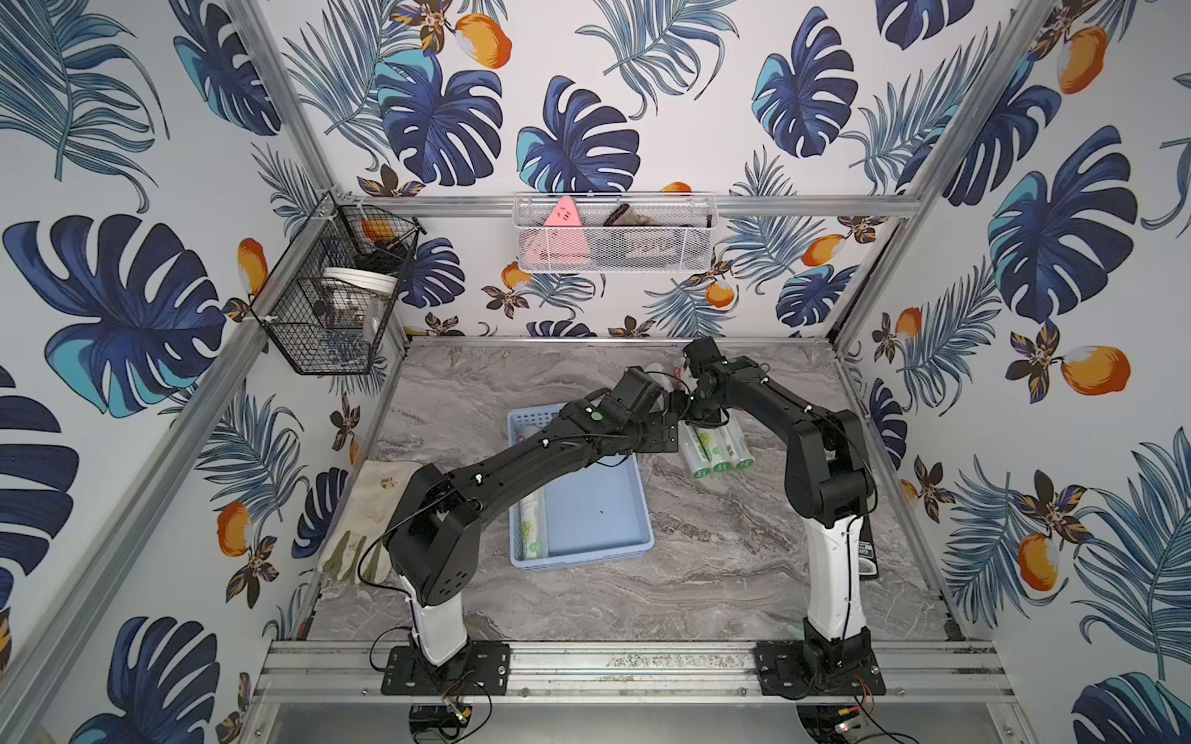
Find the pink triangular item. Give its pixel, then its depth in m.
(558, 244), 0.887 m
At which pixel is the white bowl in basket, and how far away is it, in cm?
(359, 283), 79.6 cm
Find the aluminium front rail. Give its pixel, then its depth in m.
(544, 670), 0.771 m
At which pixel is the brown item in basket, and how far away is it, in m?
(623, 216), 0.923 m
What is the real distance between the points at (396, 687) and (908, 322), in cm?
121.1
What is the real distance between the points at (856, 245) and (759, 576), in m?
0.77
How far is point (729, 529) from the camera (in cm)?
92.0
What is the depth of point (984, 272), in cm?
80.9
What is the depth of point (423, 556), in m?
0.48
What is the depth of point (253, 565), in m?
0.74
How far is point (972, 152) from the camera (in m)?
0.84
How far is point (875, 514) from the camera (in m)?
0.94
